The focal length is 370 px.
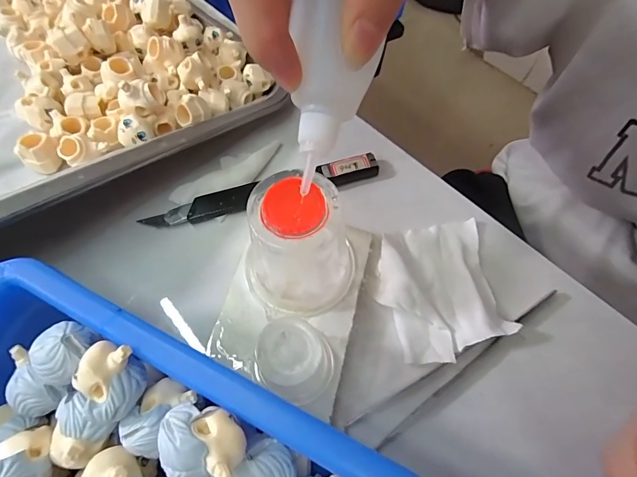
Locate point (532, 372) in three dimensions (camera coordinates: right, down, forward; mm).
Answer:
(107, 67, 194)

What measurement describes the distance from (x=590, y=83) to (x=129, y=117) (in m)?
0.302

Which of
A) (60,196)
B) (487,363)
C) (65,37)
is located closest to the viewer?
(60,196)

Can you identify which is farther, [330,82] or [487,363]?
[487,363]

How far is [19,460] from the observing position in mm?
127

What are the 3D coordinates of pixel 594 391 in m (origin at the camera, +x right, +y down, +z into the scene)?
(0.134, 0.075, 0.189)

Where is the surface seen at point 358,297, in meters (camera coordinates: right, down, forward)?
(0.021, 0.031, 0.201)

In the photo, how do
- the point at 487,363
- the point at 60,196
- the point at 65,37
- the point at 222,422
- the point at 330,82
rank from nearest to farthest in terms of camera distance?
the point at 222,422 → the point at 330,82 → the point at 60,196 → the point at 487,363 → the point at 65,37

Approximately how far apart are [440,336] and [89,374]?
0.159 metres

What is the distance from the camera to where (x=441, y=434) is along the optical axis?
178 mm

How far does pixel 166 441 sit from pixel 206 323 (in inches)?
3.38

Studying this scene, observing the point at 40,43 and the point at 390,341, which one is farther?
the point at 40,43

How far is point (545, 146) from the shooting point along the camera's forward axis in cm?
35.0

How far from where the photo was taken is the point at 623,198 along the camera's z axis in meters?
0.281

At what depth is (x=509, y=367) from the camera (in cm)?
19.5

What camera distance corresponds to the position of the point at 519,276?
214 mm

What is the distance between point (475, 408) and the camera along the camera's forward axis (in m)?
0.186

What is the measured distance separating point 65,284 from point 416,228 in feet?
0.594

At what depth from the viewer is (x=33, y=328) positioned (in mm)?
162

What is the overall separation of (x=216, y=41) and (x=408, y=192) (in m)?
0.183

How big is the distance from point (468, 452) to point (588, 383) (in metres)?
0.070

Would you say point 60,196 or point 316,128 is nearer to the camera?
point 316,128

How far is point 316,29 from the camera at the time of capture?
0.139 meters
